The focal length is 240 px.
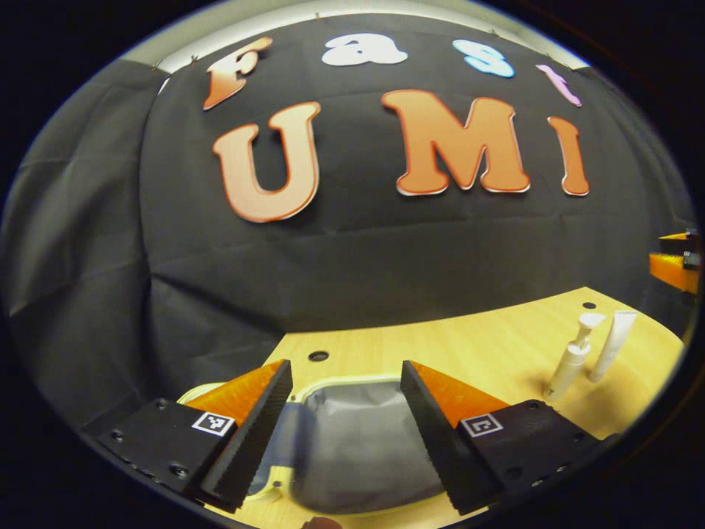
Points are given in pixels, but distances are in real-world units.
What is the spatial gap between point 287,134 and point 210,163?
0.820ft

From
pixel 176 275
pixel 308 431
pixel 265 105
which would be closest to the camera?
pixel 308 431

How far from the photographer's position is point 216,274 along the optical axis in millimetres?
647

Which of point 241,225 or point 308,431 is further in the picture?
point 241,225

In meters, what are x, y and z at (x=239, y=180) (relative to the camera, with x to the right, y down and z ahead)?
(-0.306, -0.261, 0.548)

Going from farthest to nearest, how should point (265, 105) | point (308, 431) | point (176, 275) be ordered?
point (176, 275), point (265, 105), point (308, 431)

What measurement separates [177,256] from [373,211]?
64.5 cm

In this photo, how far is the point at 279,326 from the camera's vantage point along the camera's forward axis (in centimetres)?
71.1

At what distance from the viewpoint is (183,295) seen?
2.125 ft

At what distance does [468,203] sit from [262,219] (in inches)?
21.79

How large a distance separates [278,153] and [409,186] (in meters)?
0.35

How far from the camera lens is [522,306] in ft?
2.10

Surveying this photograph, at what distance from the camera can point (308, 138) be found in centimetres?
50.5

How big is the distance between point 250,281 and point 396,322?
1.527 ft

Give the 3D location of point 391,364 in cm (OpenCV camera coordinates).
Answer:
(9.3, 26.4, 49.6)

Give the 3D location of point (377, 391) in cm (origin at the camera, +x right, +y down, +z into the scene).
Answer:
(4.4, 25.0, 35.4)

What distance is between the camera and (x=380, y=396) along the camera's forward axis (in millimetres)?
352

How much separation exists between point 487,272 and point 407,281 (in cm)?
25.3

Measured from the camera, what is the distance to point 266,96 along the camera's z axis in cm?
46.3

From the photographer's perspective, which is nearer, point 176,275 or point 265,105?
point 265,105

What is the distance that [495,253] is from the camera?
600mm

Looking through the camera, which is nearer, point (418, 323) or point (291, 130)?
point (291, 130)

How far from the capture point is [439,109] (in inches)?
17.84
